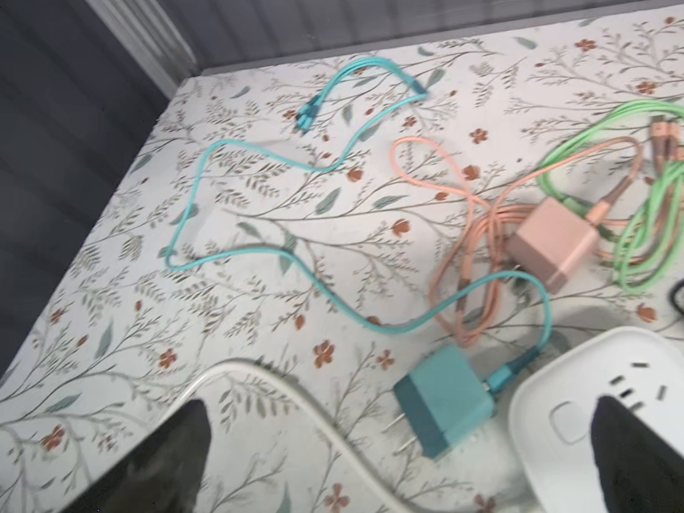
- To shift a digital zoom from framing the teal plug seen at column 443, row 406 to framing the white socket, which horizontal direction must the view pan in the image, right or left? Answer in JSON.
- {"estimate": "right"}
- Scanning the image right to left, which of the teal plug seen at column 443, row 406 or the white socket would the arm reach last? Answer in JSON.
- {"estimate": "the teal plug"}
